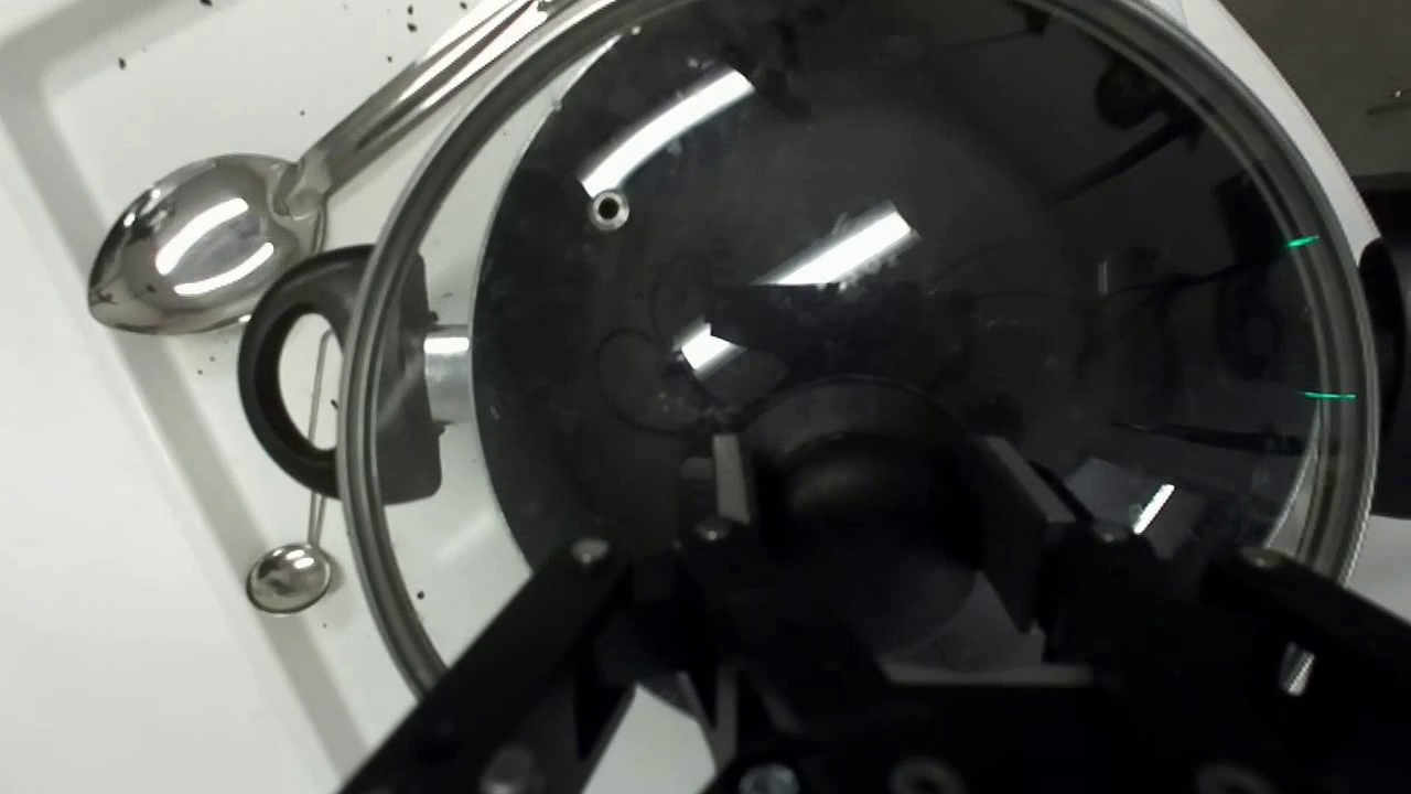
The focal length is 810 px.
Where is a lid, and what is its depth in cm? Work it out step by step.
Position in the image: (962, 202)
Opposite edges: (347, 360), (1343, 241)
Size in pixels = sqrt((1343 - 347)**2 + (360 - 241)**2) = 1003 px
True size ~ 25.2 cm
Depth = focal length * true size / size in pixels = 810 * 25.2 / 1003 = 20.4 cm
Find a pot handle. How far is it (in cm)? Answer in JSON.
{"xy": [315, 290], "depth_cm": 24.4}
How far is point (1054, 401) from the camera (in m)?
0.217
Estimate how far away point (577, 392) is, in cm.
22.1
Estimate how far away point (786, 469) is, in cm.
16.7
